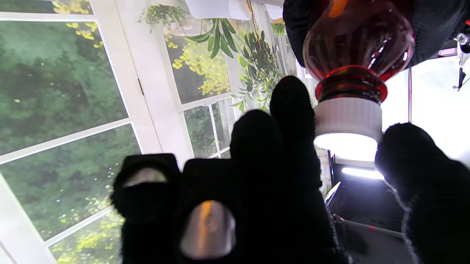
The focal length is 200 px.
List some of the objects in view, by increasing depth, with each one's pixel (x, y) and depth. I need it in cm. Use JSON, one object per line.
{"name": "green hanging plant", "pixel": [154, 15], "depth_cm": 46.1}
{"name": "green hanging plant", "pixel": [220, 37], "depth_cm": 62.2}
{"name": "green hanging plant", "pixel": [259, 60], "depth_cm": 79.9}
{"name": "white plant pot", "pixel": [275, 12], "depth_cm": 91.9}
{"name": "green hanging plant", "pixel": [279, 29], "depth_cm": 99.0}

